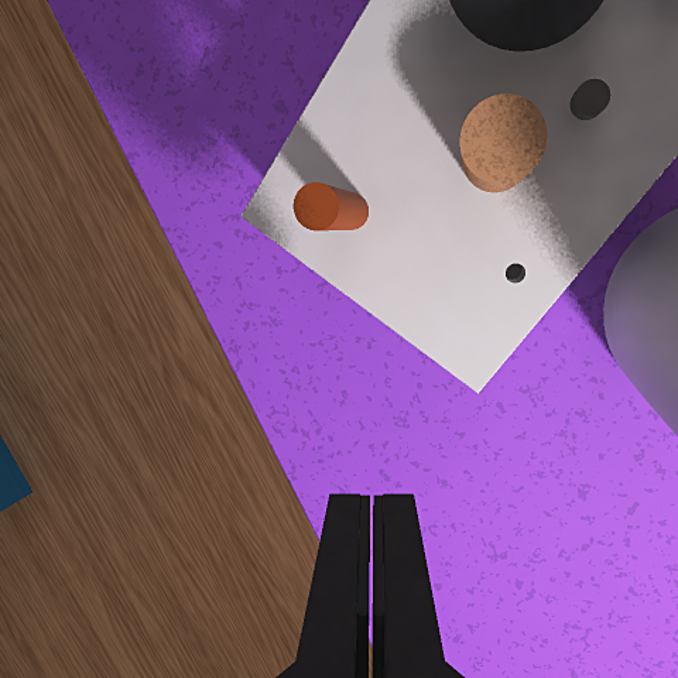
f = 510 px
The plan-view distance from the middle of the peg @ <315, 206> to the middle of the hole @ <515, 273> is 0.063m.
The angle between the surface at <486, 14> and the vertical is 0 degrees.
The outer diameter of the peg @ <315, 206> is 0.013m.
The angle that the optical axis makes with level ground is 71 degrees.
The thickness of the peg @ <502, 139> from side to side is 0.023m.
